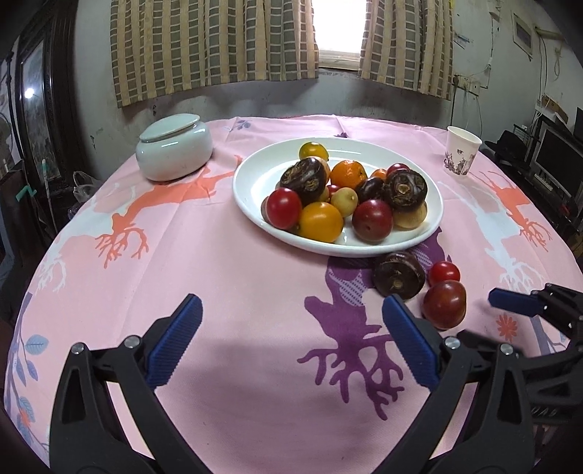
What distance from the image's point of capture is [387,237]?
21.0 cm

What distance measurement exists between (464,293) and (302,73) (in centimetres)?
89.1

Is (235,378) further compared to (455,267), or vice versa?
(455,267)

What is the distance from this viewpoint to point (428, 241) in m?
0.214

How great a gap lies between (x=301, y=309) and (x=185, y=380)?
104 millimetres

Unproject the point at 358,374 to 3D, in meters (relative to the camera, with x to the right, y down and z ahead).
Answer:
(0.046, 0.098, 0.125)

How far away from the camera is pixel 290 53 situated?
629mm

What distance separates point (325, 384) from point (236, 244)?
147mm

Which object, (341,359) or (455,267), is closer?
(341,359)

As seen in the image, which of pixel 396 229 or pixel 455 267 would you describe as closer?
pixel 455 267

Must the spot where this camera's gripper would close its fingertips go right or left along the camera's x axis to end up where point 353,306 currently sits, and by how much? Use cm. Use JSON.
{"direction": "right", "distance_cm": 4.9}

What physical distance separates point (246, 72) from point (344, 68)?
0.413m

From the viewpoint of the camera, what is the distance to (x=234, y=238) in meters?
0.218

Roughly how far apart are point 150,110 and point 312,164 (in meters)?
1.055

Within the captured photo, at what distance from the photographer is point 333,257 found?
20.0 centimetres

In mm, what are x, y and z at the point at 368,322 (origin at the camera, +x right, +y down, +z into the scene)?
(58, 70, 154)

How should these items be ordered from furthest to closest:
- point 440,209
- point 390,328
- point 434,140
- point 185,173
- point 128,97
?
1. point 128,97
2. point 434,140
3. point 185,173
4. point 440,209
5. point 390,328

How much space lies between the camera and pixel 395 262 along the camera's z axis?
153 mm

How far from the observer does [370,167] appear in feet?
1.046

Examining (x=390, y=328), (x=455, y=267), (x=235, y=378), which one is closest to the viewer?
(x=390, y=328)

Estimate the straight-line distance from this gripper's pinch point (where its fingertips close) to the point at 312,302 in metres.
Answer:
0.045

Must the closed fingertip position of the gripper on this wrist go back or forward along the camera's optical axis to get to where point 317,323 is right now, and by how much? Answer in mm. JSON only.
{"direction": "forward", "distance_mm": 24}

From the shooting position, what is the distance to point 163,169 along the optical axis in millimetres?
292

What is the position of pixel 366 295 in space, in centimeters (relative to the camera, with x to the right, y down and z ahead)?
(6.1, 5.3, 17.2)

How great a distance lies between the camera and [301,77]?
0.721 metres

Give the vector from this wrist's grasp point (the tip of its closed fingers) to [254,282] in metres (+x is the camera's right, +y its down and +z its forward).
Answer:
(-0.031, 0.008, 0.051)

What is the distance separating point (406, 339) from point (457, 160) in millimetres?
374
